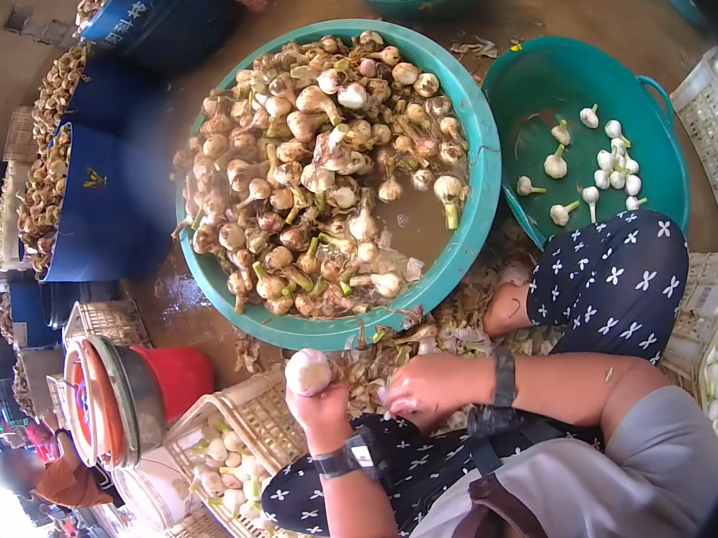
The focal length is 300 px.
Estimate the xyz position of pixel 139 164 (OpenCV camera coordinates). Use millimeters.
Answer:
(-969, -485, 1042)

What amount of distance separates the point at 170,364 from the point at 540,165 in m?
1.12

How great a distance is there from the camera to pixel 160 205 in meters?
1.21

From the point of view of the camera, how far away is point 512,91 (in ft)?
1.81

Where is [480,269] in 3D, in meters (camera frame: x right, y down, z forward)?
(0.264, 0.000, 0.622)

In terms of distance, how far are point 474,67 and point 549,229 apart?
0.48 metres

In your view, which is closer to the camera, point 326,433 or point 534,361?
point 534,361

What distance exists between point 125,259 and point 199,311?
0.50 metres

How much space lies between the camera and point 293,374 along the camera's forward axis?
1.211 feet

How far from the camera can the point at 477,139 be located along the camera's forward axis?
0.48 m

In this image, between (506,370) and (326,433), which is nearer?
(506,370)

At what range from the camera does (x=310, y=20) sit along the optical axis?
0.82 metres

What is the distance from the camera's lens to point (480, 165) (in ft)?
1.57

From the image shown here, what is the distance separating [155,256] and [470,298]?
139.2cm

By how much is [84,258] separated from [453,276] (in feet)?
3.85

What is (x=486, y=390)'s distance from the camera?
11.51 inches

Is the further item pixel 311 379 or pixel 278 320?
pixel 278 320

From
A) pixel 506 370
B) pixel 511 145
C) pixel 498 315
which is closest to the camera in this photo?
pixel 506 370

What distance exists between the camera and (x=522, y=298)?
1.566 ft

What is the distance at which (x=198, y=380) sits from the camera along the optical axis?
2.573 ft

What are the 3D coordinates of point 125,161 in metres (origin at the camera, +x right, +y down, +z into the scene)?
(-0.985, -0.478, 0.958)

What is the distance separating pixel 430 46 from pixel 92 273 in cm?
128.4

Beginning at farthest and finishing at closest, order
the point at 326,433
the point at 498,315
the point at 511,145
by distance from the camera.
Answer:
the point at 511,145 → the point at 498,315 → the point at 326,433
